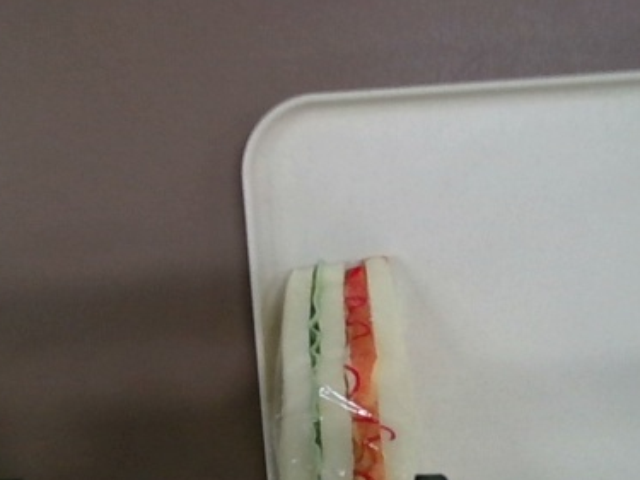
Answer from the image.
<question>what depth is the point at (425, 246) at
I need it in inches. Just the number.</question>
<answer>12.3</answer>
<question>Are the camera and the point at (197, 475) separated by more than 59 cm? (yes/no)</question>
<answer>No.</answer>
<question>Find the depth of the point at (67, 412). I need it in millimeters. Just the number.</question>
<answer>331</answer>
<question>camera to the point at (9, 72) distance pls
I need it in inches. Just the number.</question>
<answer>12.2</answer>
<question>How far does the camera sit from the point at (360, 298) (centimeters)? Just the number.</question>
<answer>29.5</answer>
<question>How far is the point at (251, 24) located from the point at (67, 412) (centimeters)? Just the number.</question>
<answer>21.2</answer>
